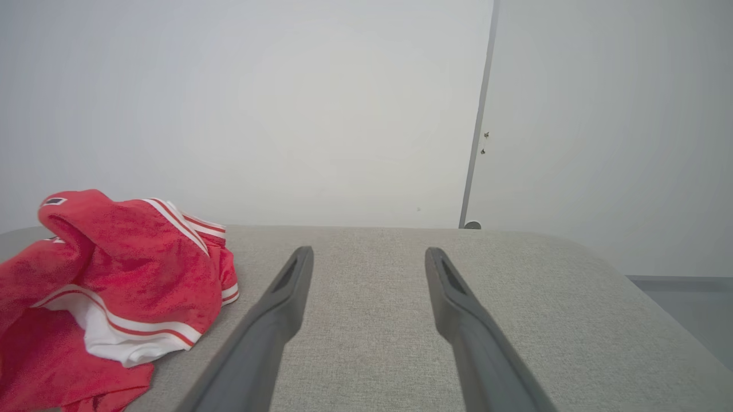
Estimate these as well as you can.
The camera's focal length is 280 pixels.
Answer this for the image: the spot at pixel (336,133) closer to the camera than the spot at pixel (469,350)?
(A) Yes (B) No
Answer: B
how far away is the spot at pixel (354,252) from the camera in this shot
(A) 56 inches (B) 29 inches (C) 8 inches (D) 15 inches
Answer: D
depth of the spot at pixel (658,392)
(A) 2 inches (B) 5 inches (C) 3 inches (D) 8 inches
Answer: D
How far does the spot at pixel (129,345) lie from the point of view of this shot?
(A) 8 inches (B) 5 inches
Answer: A
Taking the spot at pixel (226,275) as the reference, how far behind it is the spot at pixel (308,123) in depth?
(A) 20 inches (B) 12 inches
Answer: B
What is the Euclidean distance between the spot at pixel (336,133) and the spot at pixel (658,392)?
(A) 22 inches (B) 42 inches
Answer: A
